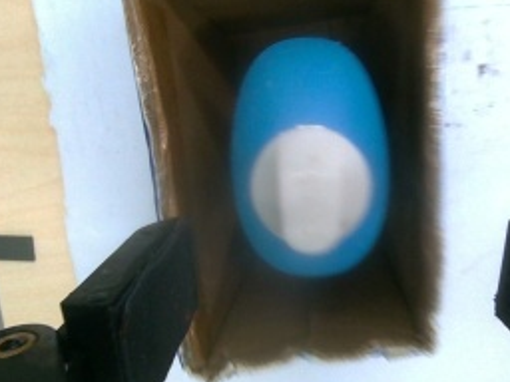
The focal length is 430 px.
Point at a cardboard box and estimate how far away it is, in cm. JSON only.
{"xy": [204, 20], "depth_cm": 22.2}
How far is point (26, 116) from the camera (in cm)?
32.6
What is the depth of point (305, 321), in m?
0.18
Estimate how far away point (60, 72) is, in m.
0.31
